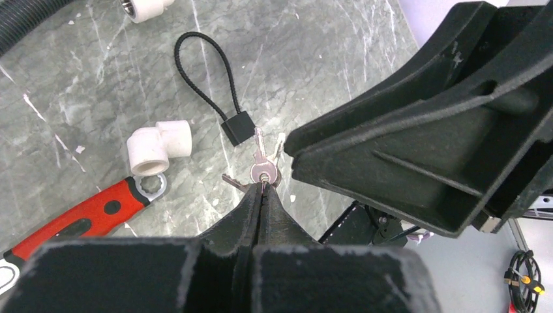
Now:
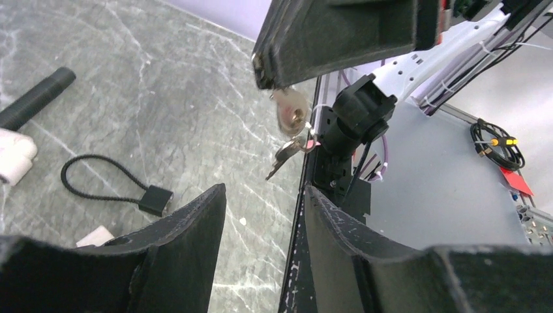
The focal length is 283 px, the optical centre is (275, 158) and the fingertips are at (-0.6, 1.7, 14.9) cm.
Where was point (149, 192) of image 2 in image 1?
[239, 117]
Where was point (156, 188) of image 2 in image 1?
[247, 116]
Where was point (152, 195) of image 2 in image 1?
[240, 121]
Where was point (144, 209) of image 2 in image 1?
[225, 129]
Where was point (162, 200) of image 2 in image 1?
[245, 133]
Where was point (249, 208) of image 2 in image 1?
[304, 190]
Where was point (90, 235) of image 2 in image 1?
[173, 122]
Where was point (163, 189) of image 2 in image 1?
[250, 120]
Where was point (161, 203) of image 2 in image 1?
[243, 136]
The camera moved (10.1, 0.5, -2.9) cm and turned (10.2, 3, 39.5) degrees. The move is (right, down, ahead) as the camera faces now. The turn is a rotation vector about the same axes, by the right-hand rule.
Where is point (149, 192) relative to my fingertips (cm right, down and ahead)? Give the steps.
In image 1: (239, 117)
Lens distortion: small
Without the rotation = (239, 117) rotated by (-10.2, -3, -39.5) degrees = (224, 201)
Disparity in x = 224 - 149 = 75 px
Pixels from centre = 224 - 275 = -51 px
Depth = (focal length * move right - pixels from centre * move ahead) / disparity = (283 * 10.1 - (-51) * (-2.9)) / 75 = (2858.3 - 147.9) / 75 = 2710.4 / 75 = 36.1 cm
Right of the camera = (x - centre x) * depth / focal length = (149 - 275) * 36.1 / 283 = -16.1 cm
Down from the camera = (y - centre y) * depth / focal length = (192 - 158) * 36.1 / 283 = 4.3 cm
From the fingertips = (right, down, depth) - fingertips = (-16.1, 4.3, 36.1) - (-0.6, 1.7, 14.9) = (-15.5, 2.6, 21.2) cm
Between the fingers? no
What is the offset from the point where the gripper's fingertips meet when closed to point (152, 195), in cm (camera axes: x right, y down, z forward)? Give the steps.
In image 1: (240, 121)
Lens distortion: small
Without the rotation = (240, 121) rotated by (-10.2, -3, -39.5) degrees = (227, 204)
Disparity in x = 227 - 152 = 75 px
Pixels from centre = 227 - 275 = -48 px
Depth = (focal length * move right - pixels from centre * move ahead) / disparity = (283 * 10.1 - (-48) * (-2.9)) / 75 = (2858.3 - 139.2) / 75 = 2719.1 / 75 = 36.3 cm
Right of the camera ≈ -16.0 cm
Down from the camera ≈ 4.8 cm
From the fingertips = (right, down, depth) - fingertips = (-16.0, 4.8, 36.3) - (-0.6, 1.7, 14.9) = (-15.4, 3.1, 21.4) cm
Between the fingers? no
